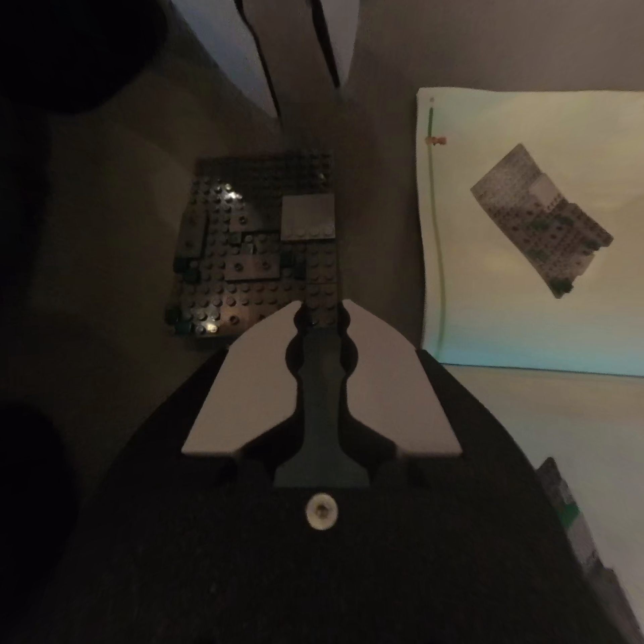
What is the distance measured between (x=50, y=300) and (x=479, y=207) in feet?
0.919

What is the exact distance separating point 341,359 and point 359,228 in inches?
3.91

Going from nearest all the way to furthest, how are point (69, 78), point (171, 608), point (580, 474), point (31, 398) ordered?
point (171, 608)
point (580, 474)
point (31, 398)
point (69, 78)

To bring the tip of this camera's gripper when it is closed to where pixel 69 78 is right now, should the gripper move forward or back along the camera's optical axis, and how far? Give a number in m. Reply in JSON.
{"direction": "forward", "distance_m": 0.056}

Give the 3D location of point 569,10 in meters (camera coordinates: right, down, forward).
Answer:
(0.181, -0.227, 0.197)

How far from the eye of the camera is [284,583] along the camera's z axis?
4.1 cm

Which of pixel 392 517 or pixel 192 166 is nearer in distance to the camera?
pixel 392 517

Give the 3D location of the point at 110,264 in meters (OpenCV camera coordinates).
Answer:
(-0.141, -0.038, 0.180)

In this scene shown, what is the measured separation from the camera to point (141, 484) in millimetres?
57

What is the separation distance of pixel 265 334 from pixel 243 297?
0.062 metres

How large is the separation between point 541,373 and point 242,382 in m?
0.157

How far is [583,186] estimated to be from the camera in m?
0.166

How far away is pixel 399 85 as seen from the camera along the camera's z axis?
19.3 cm

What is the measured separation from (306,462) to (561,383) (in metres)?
0.144

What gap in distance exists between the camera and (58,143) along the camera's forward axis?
203 mm

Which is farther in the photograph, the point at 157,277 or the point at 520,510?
the point at 157,277

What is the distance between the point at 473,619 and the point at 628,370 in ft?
0.561

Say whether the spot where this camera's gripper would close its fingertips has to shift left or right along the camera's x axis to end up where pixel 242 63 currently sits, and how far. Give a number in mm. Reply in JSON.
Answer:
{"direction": "left", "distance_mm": 31}

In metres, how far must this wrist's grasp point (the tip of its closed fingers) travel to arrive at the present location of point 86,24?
0.288

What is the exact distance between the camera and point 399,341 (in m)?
0.099

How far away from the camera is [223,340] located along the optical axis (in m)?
0.163

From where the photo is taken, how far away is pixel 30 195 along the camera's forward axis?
19.5cm

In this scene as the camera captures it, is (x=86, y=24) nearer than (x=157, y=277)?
No

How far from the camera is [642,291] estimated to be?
0.445 feet

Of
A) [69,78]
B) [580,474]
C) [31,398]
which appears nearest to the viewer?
[580,474]

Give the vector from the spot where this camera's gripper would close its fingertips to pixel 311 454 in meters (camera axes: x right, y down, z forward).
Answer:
(-0.006, 0.081, 0.004)

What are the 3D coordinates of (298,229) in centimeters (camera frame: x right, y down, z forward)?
(-1.4, -5.6, 16.2)
